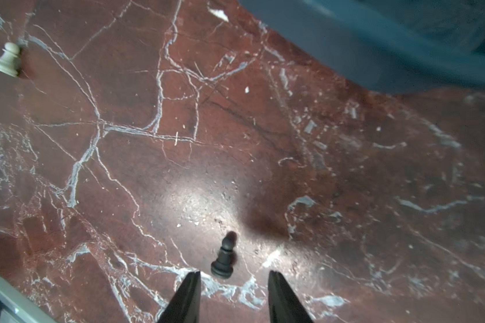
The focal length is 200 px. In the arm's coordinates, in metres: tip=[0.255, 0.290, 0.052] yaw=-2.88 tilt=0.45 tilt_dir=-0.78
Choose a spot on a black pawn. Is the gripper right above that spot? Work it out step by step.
Black pawn: pixel (221, 266)
Where the gripper would land: (248, 243)
Gap right in the picture ≈ -0.016 m
Gap up in the picture ≈ -0.012 m
Picture right, in the arm's axes = (cos(yaw), sin(yaw)) = (cos(-2.88), sin(-2.88)) = (-0.966, -0.259)
Picture up, in the arm's axes = (-sin(yaw), cos(yaw)) = (0.259, -0.966)
Move = gap right × picture right + gap up × picture up = -0.016 × (-0.966, -0.259) + (-0.012) × (0.259, -0.966) = (0.012, 0.016) m
Goal = tip + move = (0.255, 0.290) + (0.012, 0.016) = (0.267, 0.306) m
Length of the move = √(0.012² + 0.016²) = 0.02000 m
Lined up (within 0.02 m)? 0.02000 ≥ 0.02, so no
